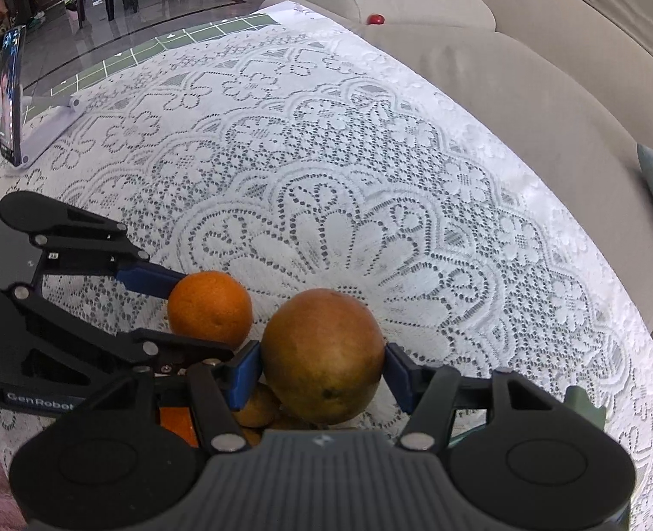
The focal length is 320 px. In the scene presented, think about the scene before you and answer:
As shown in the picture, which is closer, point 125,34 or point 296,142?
point 296,142

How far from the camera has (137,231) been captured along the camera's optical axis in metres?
0.213

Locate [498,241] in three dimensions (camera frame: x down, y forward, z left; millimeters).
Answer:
(-21, 248, -146)

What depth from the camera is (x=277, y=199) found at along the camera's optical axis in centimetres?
23.9

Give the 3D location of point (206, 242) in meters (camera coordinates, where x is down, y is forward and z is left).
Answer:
(-0.017, 0.215, 0.084)

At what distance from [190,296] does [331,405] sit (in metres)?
0.090

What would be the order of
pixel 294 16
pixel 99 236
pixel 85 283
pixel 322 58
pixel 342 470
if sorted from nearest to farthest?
pixel 342 470 → pixel 99 236 → pixel 85 283 → pixel 322 58 → pixel 294 16

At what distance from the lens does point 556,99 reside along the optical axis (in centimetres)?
42.7

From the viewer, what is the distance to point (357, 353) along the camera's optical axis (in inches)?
4.69

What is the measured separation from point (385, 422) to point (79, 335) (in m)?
0.164

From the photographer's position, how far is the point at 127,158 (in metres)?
0.248

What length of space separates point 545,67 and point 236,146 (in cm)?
76.7

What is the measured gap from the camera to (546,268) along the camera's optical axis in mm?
243

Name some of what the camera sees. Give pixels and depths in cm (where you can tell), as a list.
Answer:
- stand (47, 134)
- large yellow-brown mango (324, 354): 11.6 cm

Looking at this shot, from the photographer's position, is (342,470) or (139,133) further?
(139,133)

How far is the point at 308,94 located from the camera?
0.317 m

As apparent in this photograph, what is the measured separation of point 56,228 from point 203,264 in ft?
0.339

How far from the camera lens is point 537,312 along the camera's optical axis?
0.221 m
